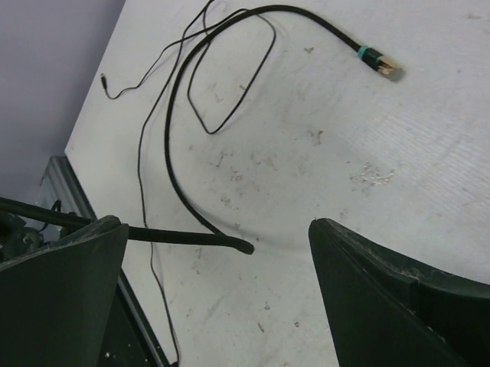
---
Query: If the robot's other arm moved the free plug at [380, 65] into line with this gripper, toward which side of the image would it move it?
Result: left
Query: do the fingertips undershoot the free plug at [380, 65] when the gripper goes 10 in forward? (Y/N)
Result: N
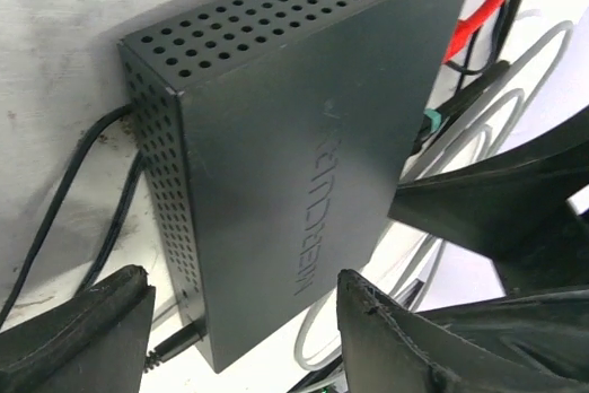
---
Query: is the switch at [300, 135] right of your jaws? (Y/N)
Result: Y
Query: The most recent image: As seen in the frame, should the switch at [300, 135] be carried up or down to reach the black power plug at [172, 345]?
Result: down
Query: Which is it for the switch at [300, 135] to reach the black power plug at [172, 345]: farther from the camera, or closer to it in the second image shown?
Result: farther
